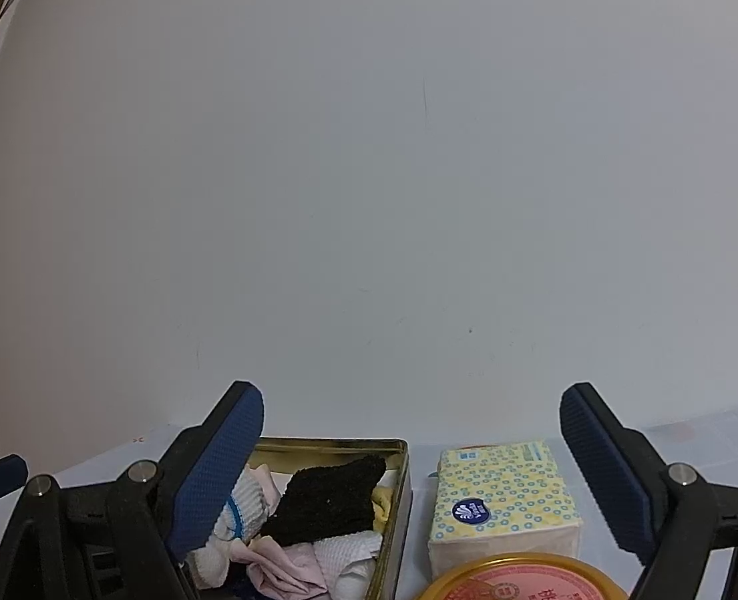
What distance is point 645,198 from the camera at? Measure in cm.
28.7 cm

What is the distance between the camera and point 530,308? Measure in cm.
33.5 cm

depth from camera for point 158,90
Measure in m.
0.412 m

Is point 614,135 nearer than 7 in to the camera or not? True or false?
false

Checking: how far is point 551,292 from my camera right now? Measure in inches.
12.9 in

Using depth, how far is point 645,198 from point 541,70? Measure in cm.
14.6 cm

